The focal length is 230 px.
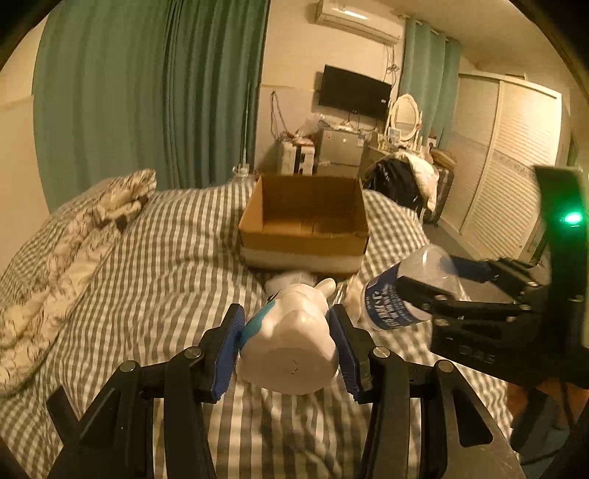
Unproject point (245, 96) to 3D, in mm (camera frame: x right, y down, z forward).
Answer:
(-379, -1483, 1775)

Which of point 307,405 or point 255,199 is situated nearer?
point 307,405

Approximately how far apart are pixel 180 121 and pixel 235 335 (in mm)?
2338

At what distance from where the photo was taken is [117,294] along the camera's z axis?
0.343 metres

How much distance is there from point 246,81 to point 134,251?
206.1 centimetres

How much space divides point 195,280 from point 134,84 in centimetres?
166.6

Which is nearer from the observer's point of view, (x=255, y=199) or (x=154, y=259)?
(x=154, y=259)

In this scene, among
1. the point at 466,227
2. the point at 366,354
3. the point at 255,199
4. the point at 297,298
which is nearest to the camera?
the point at 366,354

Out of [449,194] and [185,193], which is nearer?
[185,193]

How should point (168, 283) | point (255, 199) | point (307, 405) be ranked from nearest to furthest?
point (307, 405)
point (168, 283)
point (255, 199)

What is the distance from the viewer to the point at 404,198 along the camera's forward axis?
1.197m

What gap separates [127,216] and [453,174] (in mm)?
2783

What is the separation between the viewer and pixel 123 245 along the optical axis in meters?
0.395

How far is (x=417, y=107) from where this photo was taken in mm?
1751

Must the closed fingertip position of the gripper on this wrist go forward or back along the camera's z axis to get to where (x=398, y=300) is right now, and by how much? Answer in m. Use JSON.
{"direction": "forward", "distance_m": 0.033}

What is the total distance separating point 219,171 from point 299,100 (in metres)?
1.069

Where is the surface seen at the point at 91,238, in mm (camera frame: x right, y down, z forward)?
(-435, -30, 369)

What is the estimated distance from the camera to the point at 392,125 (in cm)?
189.6

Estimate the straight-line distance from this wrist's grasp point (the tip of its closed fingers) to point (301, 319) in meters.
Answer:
0.045

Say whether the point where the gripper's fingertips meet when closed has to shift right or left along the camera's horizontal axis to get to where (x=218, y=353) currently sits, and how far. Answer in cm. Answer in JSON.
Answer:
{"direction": "left", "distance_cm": 2.4}

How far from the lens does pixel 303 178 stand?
47.2 cm

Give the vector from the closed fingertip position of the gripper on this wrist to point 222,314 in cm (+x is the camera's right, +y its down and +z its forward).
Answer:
(-8.4, 5.1, 15.9)

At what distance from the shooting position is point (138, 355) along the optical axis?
224 mm

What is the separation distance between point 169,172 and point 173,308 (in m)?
2.178

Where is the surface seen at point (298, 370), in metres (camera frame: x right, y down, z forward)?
(0.006, 0.051, 0.088)

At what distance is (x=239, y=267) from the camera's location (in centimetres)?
40.1

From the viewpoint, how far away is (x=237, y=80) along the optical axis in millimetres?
1651
